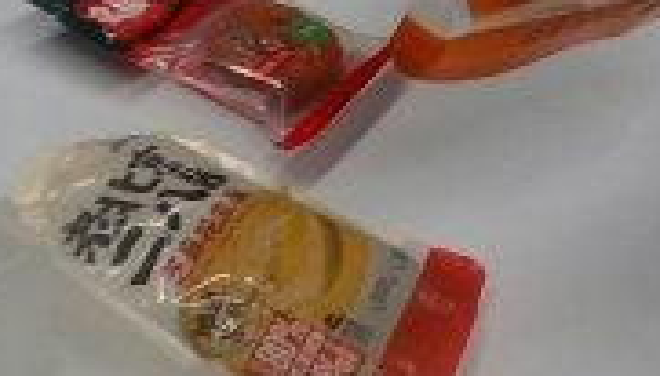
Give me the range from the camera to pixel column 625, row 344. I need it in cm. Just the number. 28.0
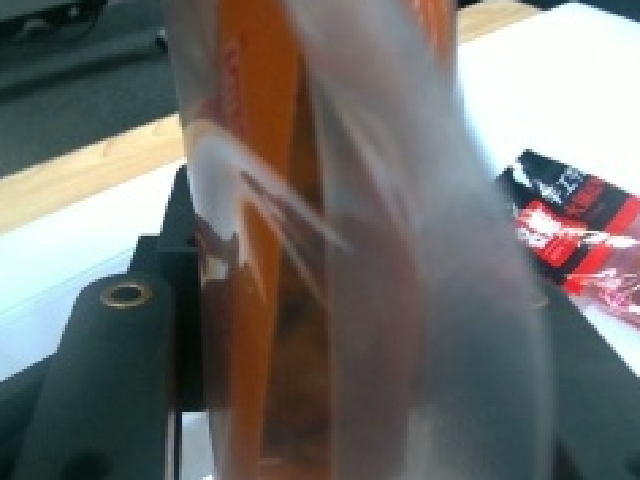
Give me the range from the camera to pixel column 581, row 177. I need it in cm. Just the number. 34.9
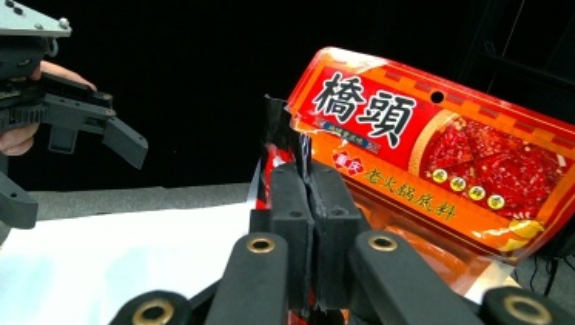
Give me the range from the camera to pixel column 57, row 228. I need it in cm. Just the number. 37.8
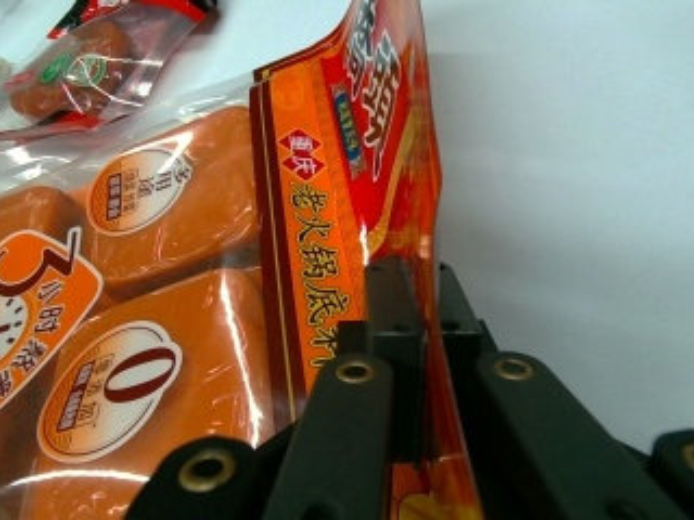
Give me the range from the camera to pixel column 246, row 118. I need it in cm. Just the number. 15.8
